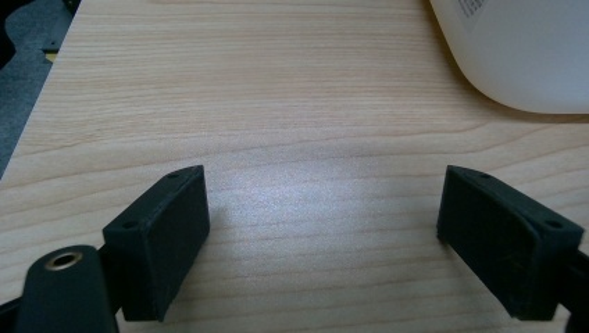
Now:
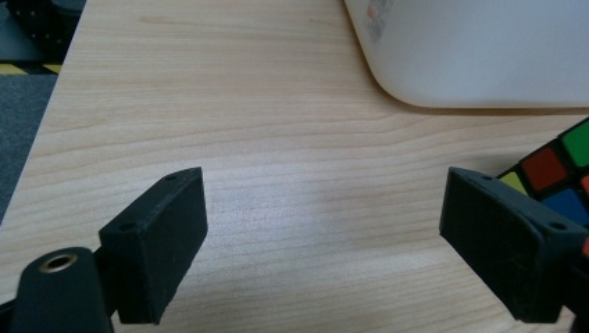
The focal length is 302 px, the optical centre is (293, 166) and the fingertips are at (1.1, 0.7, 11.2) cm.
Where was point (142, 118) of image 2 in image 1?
[140, 133]
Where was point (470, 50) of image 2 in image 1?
out of view
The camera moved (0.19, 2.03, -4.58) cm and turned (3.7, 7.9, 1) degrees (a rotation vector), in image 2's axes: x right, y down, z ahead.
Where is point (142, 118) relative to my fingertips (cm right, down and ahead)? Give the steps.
Match in image 1: (140, 133)
Lens distortion: small
Without the rotation = (140, 133) rotated by (-3.7, -7.9, -1) degrees = (84, 154)
Shift in x = 84 - 142 = -58 px
Pixels from centre = 84 - 293 = -209 px
Depth = (focal length * move right - pixels from centre * move ahead) / shift = (302 * 0.19 - (-209) * (-4.58)) / (-58) = (57.38 - 957.22) / (-58) = -899.84 / (-58) = 15.5 cm
Right of the camera = (x - centre x) * depth / focal length = (142 - 293) * 15.5 / 302 = -7.8 cm
Down from the camera = (y - centre y) * depth / focal length = (118 - 166) * 15.5 / 302 = -2.5 cm
From the fingertips = (right, down, depth) - fingertips = (-7.8, -2.5, 15.5) - (1.1, 0.7, 11.2) = (-8.9, -3.2, 4.3) cm
Would closing now pinch that exact spot? no
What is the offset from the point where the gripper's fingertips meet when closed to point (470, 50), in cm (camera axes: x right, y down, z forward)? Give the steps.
Match in image 1: out of view, so can't triangulate
Depth by eye ~ 13.6 cm
Right of the camera = (x - centre x) * depth / focal length = (470 - 293) * 13.6 / 302 = 8.0 cm
Down from the camera = (y - centre y) * depth / focal length = (50 - 166) * 13.6 / 302 = -5.2 cm
From the fingertips = (right, down, depth) - fingertips = (8.0, -5.2, 13.6) - (1.1, 0.7, 11.2) = (6.9, -5.9, 2.4) cm
Would closing now pinch that exact spot? no
